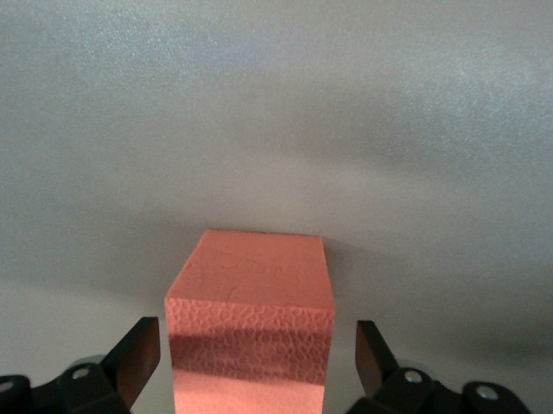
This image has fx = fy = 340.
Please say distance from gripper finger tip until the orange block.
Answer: 2.2 inches
